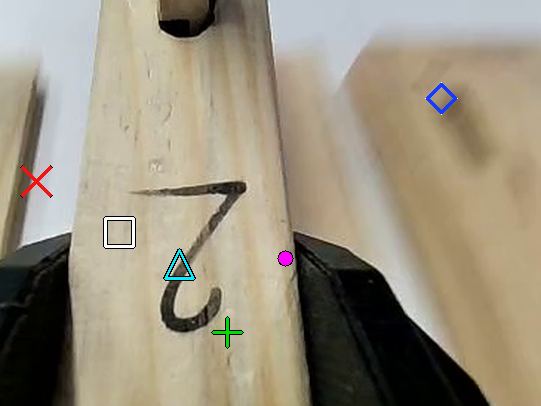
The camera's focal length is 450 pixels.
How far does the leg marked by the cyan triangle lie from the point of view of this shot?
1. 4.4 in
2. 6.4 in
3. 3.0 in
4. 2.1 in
3.
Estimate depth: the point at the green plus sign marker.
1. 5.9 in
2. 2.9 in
2.
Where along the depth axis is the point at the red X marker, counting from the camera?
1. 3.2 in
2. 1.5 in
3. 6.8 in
3.
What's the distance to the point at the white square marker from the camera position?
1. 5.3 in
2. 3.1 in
2.
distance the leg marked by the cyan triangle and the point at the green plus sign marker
0.6 in
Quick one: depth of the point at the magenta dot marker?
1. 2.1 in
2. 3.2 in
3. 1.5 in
2.
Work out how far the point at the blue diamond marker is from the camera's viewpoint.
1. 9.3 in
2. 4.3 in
1.
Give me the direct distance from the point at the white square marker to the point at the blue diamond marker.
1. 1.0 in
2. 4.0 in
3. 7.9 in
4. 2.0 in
3.
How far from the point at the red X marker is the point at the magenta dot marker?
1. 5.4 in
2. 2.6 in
1.
